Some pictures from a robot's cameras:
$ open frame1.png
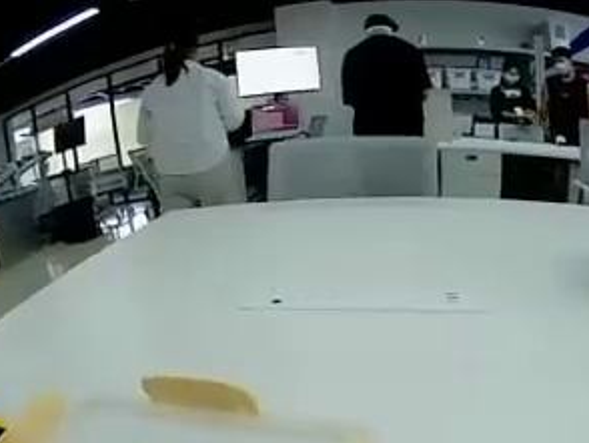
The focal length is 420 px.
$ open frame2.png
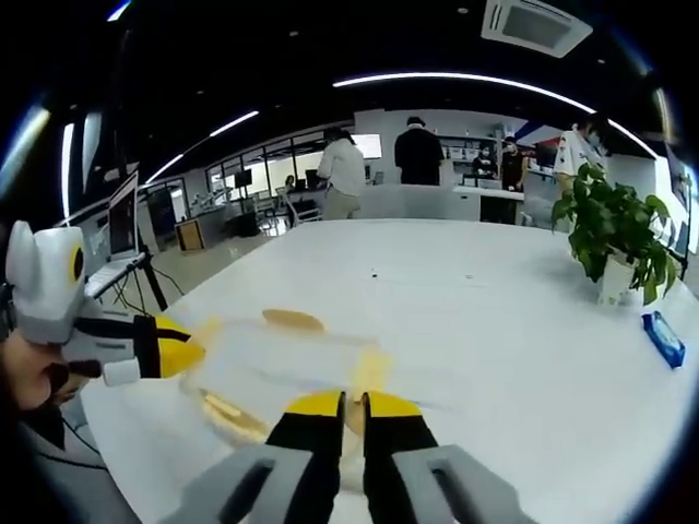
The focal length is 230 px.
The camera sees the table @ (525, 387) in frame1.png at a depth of 29.1 cm.
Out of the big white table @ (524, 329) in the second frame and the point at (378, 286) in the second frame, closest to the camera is the big white table @ (524, 329) in the second frame.
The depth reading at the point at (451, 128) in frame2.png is 299.7 cm.
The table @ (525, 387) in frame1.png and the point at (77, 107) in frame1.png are 533.1 cm apart.
